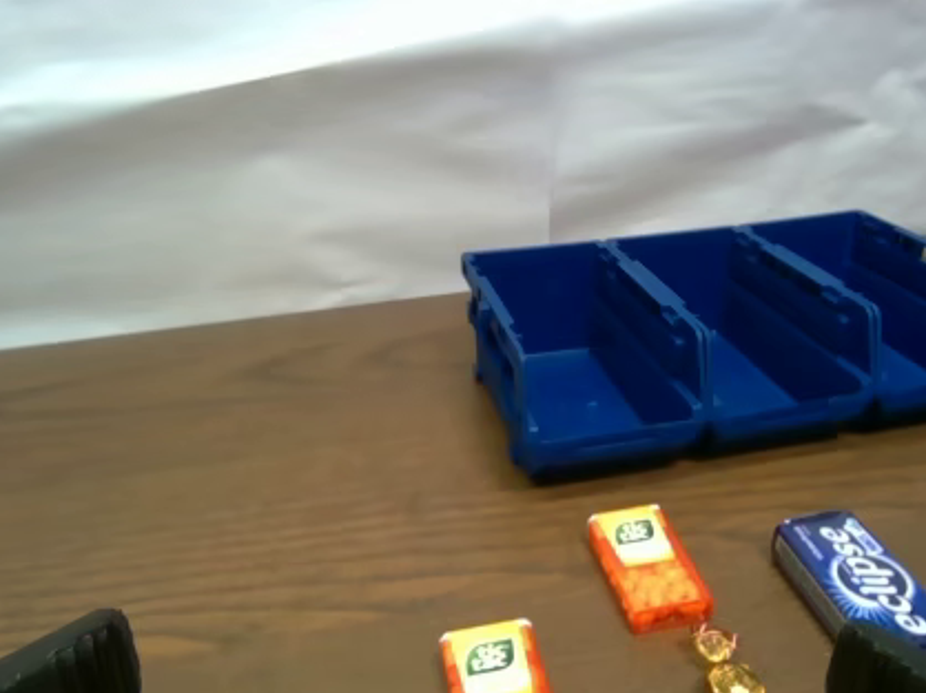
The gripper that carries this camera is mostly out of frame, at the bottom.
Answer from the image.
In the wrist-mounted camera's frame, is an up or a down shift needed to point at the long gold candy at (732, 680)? Down
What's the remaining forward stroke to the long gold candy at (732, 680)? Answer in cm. ~13.1 centimeters
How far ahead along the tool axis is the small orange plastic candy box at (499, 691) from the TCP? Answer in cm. ~12.3 centimeters
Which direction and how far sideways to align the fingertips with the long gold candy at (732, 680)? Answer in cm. Right by 9.2 centimeters
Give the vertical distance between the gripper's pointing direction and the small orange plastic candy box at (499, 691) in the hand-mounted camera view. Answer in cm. Down by 14.8 centimeters
